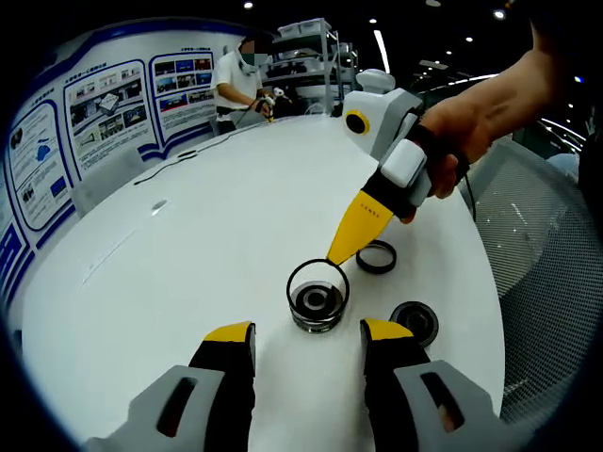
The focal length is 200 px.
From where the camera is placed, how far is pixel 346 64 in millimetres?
2557

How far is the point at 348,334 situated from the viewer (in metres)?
0.140

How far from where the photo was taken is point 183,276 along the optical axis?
0.198 meters

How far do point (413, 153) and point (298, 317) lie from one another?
0.141 metres

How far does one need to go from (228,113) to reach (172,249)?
1375 mm

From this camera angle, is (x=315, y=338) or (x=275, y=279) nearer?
(x=315, y=338)

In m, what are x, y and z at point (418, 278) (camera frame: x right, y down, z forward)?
(0.114, 0.048, 0.174)

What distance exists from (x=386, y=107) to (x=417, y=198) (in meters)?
0.082

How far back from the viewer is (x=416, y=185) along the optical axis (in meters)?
0.126

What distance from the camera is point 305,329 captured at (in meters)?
0.142

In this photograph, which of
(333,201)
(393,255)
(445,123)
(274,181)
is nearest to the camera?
(445,123)

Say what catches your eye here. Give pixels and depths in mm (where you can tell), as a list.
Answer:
- metal wheel (316, 303): 145 mm
- thin black rubber ring (291, 276)

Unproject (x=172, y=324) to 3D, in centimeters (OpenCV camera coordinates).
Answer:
(-12.9, 9.2, 14.8)

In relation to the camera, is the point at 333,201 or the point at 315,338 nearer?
the point at 315,338

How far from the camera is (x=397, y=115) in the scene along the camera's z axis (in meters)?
0.136

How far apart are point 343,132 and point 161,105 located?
2032mm

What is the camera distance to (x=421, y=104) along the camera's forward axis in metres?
0.139

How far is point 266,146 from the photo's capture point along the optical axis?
64.1cm
